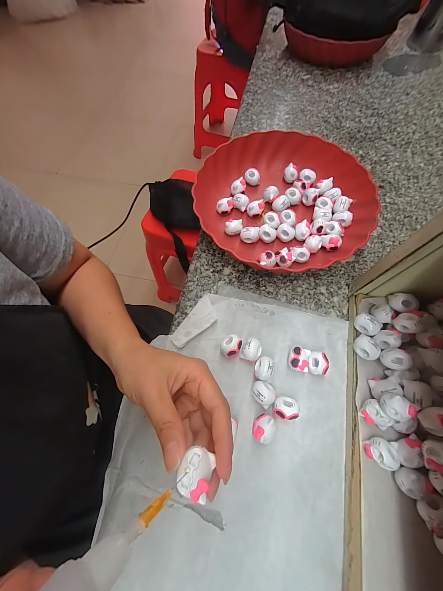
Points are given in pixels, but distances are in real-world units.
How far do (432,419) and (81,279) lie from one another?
15.27 inches

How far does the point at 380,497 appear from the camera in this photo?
0.198 m

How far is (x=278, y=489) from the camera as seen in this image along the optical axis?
207mm

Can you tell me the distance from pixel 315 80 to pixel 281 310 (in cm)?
56.0

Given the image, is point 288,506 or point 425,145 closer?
point 288,506

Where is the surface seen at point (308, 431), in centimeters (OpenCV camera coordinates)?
(9.1, 14.1, 23.0)

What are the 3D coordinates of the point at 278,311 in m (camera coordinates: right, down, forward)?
(0.070, 0.020, 0.270)

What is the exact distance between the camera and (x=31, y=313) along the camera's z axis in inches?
7.52

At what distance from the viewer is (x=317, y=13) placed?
18.16 inches

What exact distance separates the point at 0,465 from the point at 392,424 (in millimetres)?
319

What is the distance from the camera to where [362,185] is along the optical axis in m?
0.309

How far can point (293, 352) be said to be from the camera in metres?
0.243

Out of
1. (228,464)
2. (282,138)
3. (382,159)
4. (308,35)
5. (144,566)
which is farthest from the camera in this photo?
(308,35)

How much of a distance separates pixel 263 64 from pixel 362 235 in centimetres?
53.8

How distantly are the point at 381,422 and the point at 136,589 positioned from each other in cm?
25.8

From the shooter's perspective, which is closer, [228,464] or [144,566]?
[228,464]

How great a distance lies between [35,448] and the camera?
0.553 ft

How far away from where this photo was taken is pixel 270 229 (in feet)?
0.996

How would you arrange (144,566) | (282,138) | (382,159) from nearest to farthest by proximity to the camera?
(144,566)
(282,138)
(382,159)

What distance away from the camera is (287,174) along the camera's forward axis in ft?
1.171

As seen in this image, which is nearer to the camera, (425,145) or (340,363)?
(340,363)

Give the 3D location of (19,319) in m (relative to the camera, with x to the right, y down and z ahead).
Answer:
(-0.165, 0.019, 0.179)

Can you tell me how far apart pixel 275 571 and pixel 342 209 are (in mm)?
405
